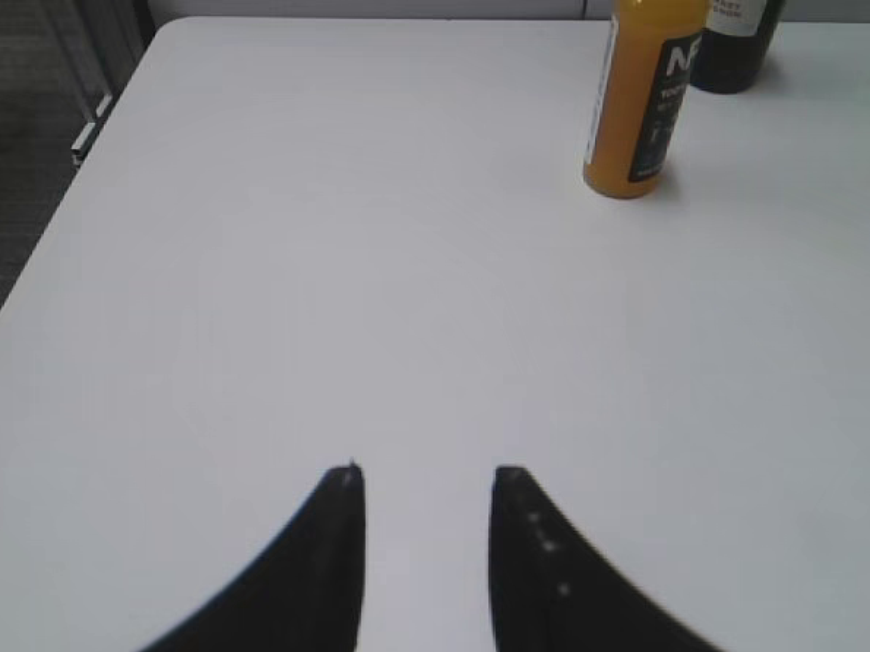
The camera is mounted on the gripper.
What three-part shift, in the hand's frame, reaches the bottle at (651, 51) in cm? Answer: 12.2 right / 7.7 up / 31.0 forward
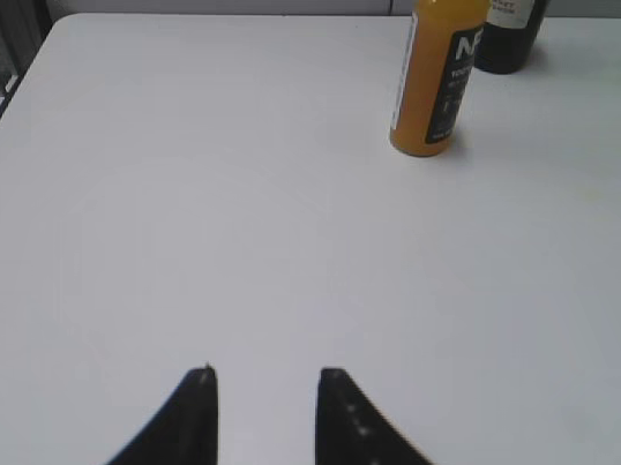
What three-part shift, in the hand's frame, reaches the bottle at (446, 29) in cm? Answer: 12.1 right / 8.4 up / 30.6 forward
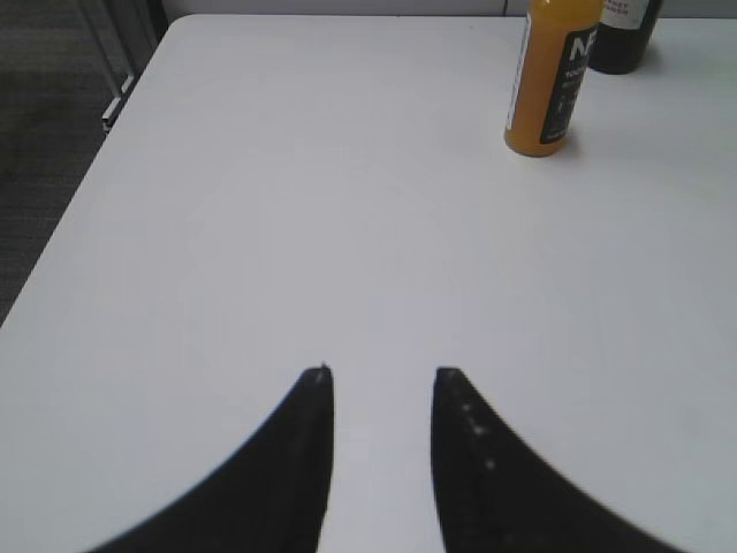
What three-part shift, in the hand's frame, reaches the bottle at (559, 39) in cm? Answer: 12.2 right / 7.7 up / 30.9 forward
